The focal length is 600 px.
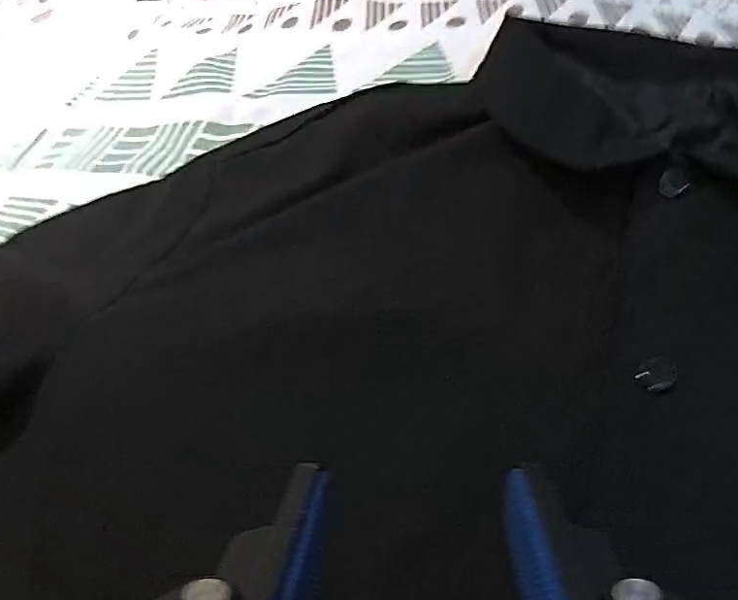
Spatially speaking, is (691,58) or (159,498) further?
(691,58)

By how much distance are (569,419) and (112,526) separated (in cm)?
14.8

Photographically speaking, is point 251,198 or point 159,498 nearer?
point 159,498

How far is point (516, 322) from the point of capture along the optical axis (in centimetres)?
19.4

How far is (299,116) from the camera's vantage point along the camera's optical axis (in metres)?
0.302

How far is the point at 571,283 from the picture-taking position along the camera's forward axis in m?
0.200

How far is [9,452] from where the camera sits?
0.647ft

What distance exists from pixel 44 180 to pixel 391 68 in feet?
0.811

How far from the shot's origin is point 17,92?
1.676 ft

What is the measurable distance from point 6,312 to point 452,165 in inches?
8.09

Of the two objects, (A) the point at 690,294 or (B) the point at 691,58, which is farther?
(B) the point at 691,58

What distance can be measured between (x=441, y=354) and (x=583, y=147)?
0.377 ft

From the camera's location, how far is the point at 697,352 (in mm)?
172

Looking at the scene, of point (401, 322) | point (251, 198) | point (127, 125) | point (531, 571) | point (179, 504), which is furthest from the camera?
point (127, 125)

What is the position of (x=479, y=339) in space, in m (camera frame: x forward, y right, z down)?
(0.192, 0.036, 0.013)

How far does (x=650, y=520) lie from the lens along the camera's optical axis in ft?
0.468

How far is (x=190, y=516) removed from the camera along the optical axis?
169 mm

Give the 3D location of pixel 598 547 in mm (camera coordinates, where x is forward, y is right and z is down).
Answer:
(85, 37, 40)

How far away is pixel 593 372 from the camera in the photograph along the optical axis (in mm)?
177

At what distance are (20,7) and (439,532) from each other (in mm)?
812

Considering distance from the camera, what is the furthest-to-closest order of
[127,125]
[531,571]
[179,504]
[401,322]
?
[127,125]
[401,322]
[179,504]
[531,571]

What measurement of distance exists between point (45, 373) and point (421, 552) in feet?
0.536

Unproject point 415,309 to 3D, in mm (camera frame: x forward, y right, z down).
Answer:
(204, 16, 3)
